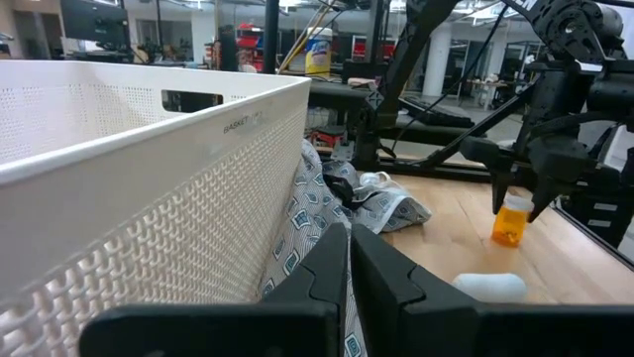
Locate an orange bottle with one point.
Answer:
(511, 222)
